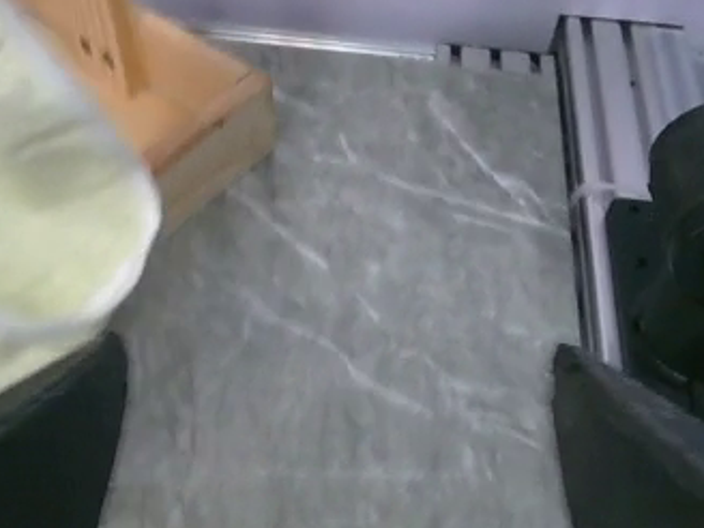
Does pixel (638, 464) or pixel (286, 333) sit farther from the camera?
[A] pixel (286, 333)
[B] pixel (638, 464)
A
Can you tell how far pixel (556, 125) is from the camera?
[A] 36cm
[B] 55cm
B
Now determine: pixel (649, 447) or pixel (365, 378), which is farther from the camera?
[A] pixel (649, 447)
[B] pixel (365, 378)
B
